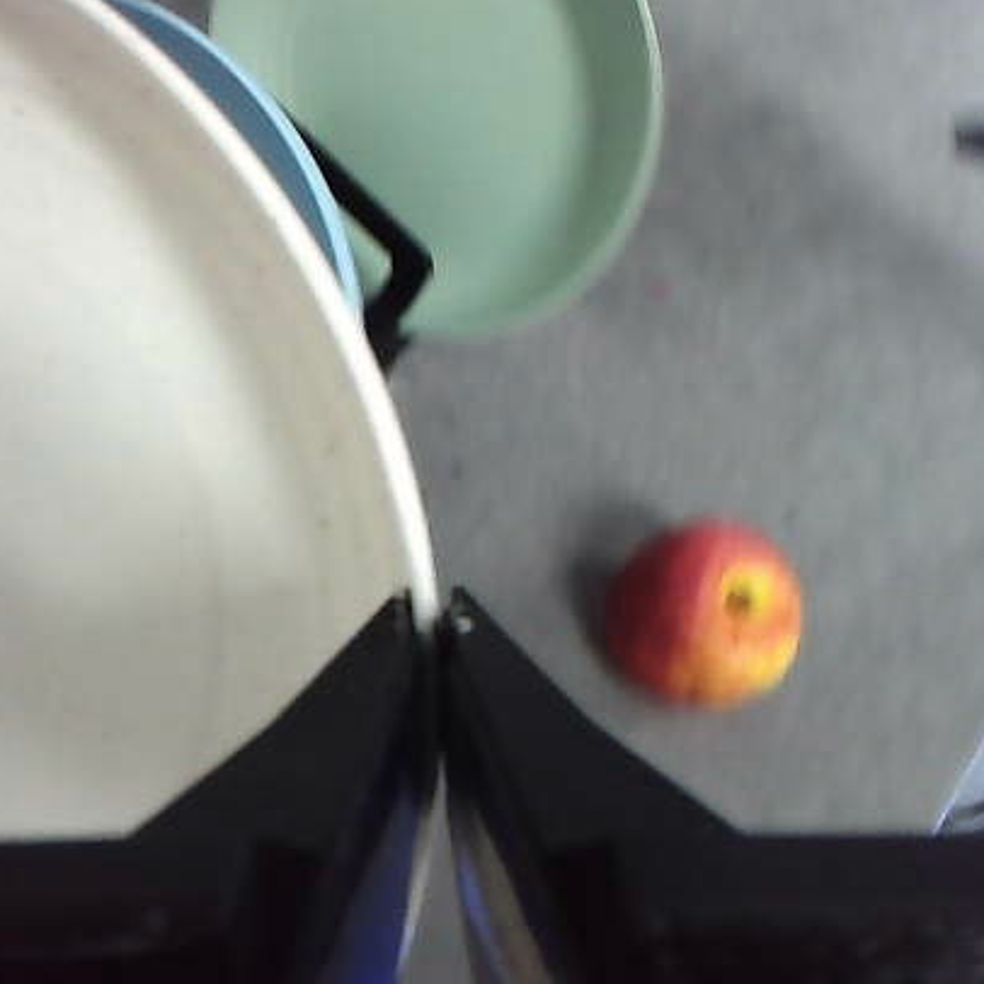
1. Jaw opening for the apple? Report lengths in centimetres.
7.8cm.
